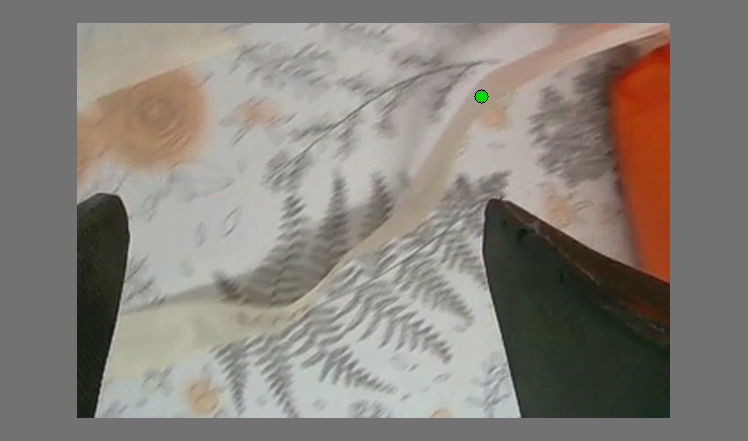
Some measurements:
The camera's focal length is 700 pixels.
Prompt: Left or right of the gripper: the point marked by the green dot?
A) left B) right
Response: B)

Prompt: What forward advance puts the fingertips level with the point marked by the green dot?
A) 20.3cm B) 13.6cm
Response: B)

